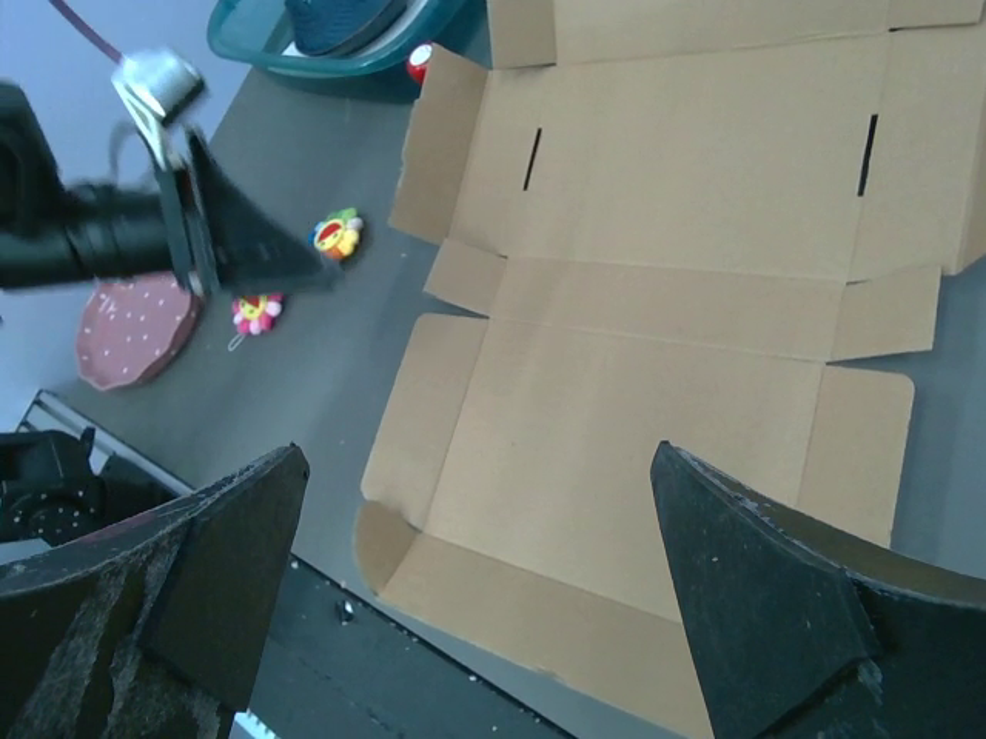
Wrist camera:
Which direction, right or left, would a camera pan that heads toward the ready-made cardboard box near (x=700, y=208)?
right
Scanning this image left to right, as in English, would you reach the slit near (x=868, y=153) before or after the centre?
after
